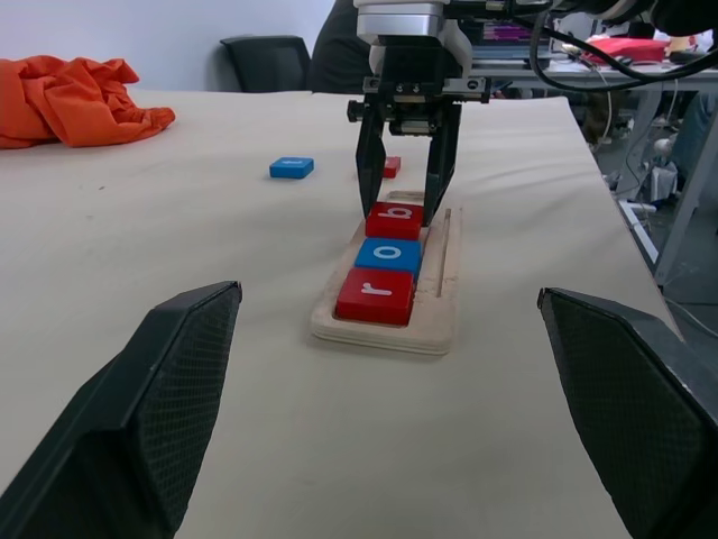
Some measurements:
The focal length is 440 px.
1. I'm trying to figure out if the point at <580, 432> or the point at <460, 221> is closer to the camera. Which?
The point at <580, 432>
2. Estimate the real-world distance between the point at <580, 432> and the point at <656, 328>. (in mm)
27 millimeters
3. How much distance separates the camera from the point at <190, 405>? (in mm)
73 millimeters
